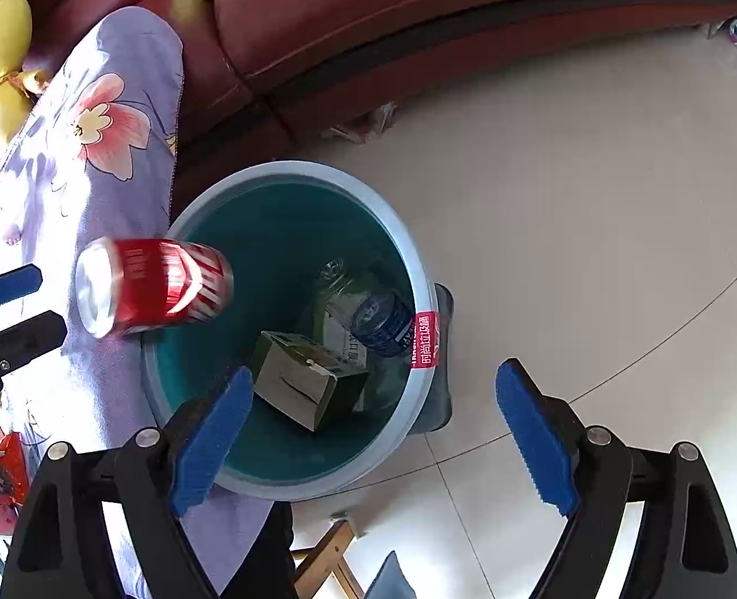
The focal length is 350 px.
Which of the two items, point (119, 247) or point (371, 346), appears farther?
point (371, 346)

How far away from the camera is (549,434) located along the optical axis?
74 millimetres

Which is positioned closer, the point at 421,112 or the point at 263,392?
the point at 263,392

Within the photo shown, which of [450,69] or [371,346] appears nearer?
[371,346]

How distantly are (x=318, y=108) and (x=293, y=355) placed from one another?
1.444 feet

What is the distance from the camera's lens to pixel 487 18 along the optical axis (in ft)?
1.369

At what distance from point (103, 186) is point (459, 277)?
0.565m

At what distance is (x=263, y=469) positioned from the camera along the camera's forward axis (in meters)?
0.224

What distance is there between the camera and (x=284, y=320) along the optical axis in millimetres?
400

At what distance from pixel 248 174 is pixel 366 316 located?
19.2 centimetres

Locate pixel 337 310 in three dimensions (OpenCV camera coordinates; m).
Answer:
(-0.035, 0.013, 0.396)

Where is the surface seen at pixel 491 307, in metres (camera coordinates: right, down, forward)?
(0.220, 0.016, 0.603)

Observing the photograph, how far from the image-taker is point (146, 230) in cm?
24.7

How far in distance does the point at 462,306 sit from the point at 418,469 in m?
0.310

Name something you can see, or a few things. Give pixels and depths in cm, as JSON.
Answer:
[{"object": "teal trash bin", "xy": [288, 173], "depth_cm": 23.2}, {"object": "red drink can", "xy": [155, 286], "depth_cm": 17.9}, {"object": "green carton", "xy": [305, 381], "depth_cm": 32.1}, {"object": "plastic bottle", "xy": [374, 318], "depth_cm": 36.4}]

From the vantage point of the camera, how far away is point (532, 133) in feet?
2.091

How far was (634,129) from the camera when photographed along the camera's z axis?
22.61 inches

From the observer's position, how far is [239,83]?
1.322 feet
